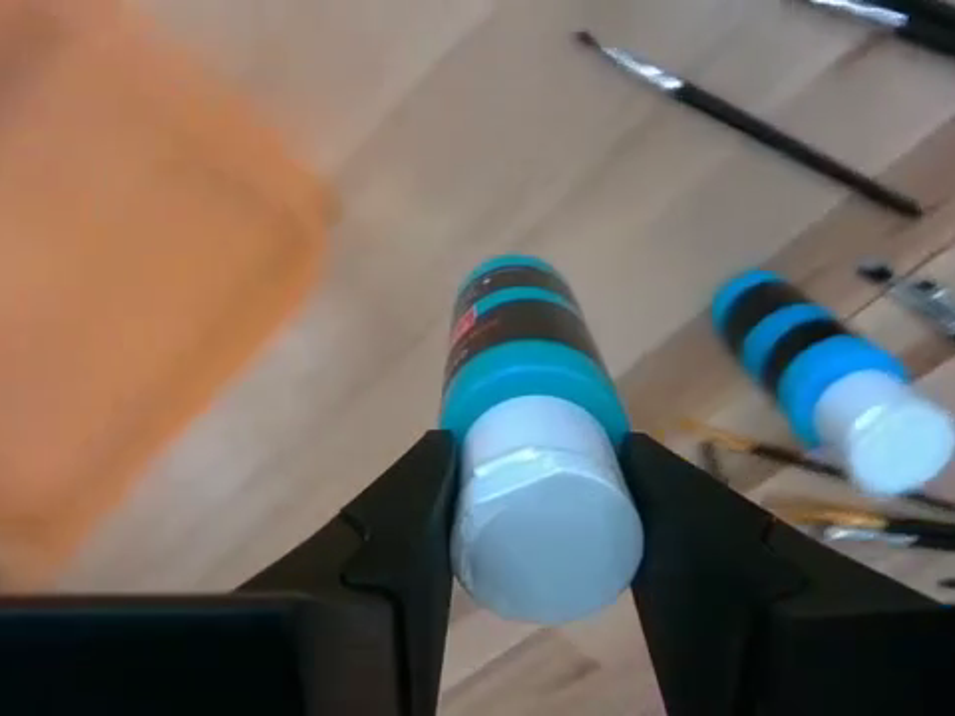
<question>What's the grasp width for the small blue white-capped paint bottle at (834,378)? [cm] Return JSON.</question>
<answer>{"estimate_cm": 3.3}</answer>
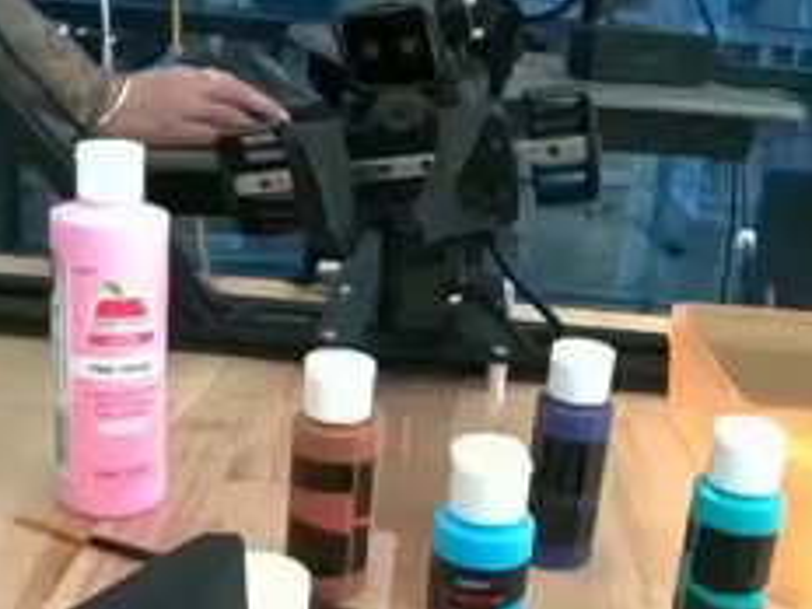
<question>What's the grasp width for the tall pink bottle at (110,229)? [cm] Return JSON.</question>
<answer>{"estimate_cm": 4.6}</answer>
